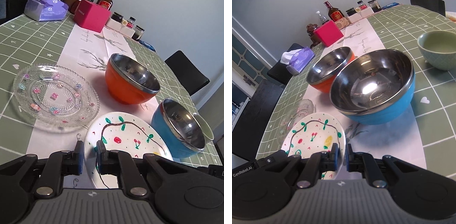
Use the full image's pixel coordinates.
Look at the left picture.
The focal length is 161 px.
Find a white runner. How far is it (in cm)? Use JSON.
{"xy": [87, 49], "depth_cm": 48.3}
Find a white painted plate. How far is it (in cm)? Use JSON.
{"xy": [126, 137], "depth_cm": 20.7}
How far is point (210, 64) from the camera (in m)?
1.15
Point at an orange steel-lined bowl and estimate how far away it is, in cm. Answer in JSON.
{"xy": [131, 80], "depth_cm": 28.4}
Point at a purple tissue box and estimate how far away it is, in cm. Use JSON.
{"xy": [45, 9], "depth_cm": 48.1}
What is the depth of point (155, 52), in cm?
102.6
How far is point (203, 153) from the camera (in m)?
0.37
